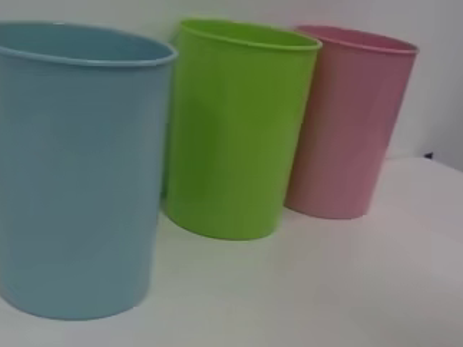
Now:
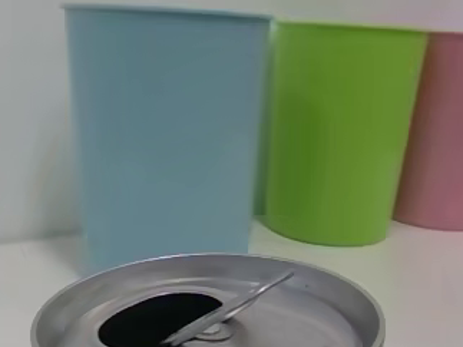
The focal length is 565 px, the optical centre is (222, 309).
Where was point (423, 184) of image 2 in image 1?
[312, 176]
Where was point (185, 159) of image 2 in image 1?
[95, 192]
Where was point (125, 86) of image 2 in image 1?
[35, 127]
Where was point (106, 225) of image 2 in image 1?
[19, 248]
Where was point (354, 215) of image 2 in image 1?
[250, 212]
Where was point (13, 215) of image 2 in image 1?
out of view
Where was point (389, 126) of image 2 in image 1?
[282, 133]
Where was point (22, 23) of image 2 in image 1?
out of view
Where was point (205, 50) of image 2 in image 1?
[113, 96]
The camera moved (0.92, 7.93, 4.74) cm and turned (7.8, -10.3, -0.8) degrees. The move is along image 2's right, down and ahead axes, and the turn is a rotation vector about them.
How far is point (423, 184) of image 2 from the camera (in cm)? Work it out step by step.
In image 1: (312, 176)
Lens distortion: small
Without the rotation = (312, 176) rotated by (-7.8, 10.3, 0.8) degrees = (419, 253)
Parallax in y = 253 − 184 = 69 px
Pixels from centre = 253 − 309 = -56 px
Depth = (focal length × move down − pixels from centre × move ahead) ÷ parallax = (565 × 7.93 − (-56) × 4.74) ÷ 69 = (4480.45 − (-265.44)) ÷ 69 = 4745.89 ÷ 69 = 68.8 cm
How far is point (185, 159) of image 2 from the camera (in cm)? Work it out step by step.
In image 1: (95, 192)
Lens distortion: small
Without the rotation = (95, 192) rotated by (-7.8, 10.3, 0.8) degrees = (201, 271)
Parallax in y = 271 − 159 = 112 px
Pixels from centre = 271 − 309 = -38 px
Depth = (focal length × move down − pixels from centre × move ahead) ÷ parallax = (565 × 7.93 − (-38) × 4.74) ÷ 112 = (4480.45 − (-180.12)) ÷ 112 = 4660.57 ÷ 112 = 41.6 cm
